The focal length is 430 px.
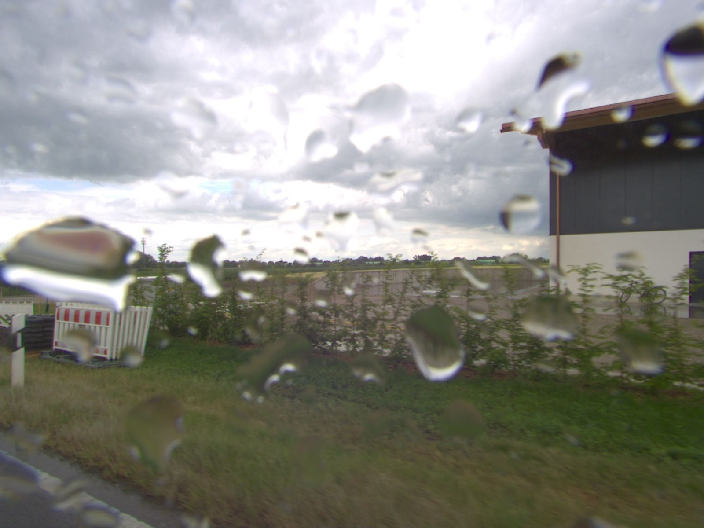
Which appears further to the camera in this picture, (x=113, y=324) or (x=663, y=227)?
(x=663, y=227)

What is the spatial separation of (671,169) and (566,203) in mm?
4141

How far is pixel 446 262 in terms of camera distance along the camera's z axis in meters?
7.27

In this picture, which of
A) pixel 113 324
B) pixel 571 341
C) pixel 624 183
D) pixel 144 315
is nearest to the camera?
pixel 571 341

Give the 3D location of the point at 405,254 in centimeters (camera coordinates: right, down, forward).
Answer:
(92, -15, 763)

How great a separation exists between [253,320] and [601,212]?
1756cm

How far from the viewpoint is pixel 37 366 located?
7.70 metres

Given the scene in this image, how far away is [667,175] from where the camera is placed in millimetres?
18824

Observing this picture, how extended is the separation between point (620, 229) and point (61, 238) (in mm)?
25792

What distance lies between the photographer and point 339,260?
833cm

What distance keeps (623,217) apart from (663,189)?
1.79 metres

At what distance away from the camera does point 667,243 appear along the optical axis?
18793mm

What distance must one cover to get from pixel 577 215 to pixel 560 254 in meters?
1.91

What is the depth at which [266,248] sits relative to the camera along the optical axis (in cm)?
970

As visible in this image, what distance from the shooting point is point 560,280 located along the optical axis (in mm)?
20836

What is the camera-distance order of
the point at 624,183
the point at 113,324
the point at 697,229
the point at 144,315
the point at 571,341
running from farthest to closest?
the point at 624,183 → the point at 697,229 → the point at 144,315 → the point at 113,324 → the point at 571,341

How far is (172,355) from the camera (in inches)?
360

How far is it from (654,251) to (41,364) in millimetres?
22080

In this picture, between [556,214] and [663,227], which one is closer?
[663,227]

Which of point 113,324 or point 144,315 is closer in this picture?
point 113,324

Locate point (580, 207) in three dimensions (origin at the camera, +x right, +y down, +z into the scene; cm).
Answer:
(1071, -255, 2049)

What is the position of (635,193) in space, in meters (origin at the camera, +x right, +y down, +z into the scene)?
(12.55, -2.99, 19.39)

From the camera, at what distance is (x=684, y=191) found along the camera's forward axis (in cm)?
1846
